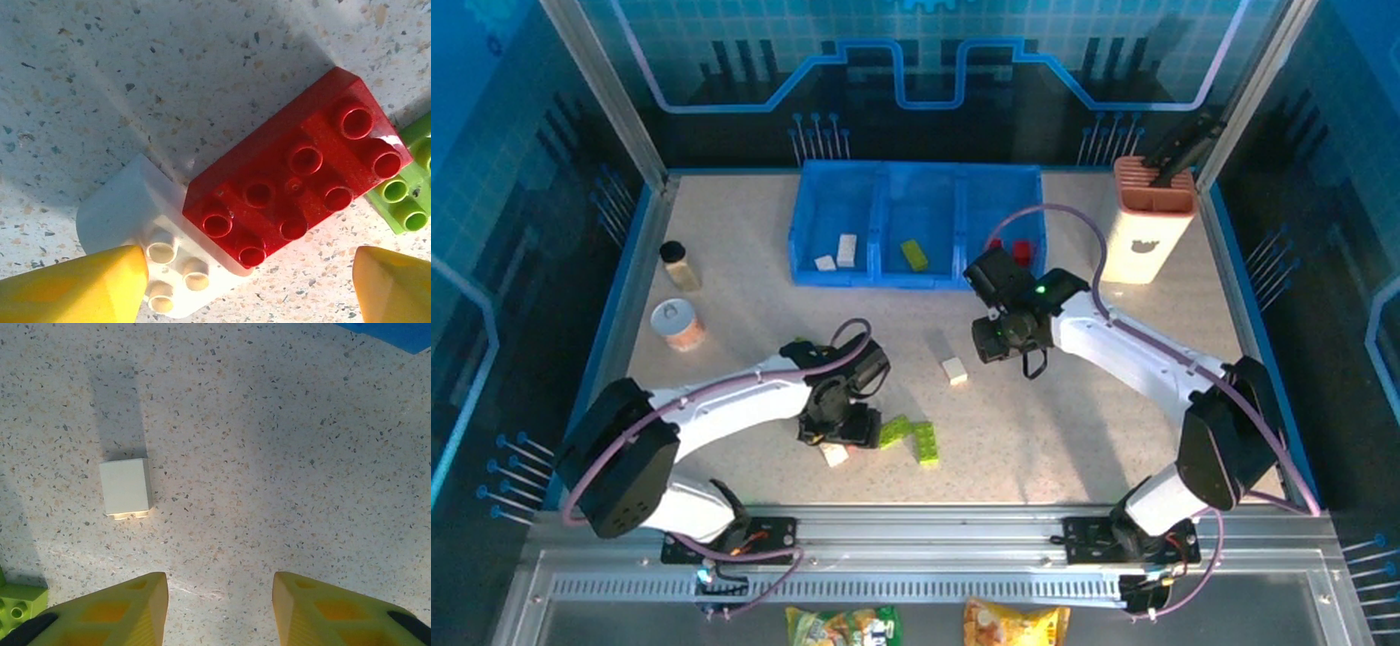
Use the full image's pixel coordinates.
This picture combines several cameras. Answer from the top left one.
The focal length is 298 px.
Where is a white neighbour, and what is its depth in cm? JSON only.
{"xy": [140, 233], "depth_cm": 9.2}
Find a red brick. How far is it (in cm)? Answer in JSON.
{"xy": [293, 179], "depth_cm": 8.7}
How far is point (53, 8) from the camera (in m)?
0.082
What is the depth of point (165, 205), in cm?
9.2
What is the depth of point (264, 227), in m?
0.093
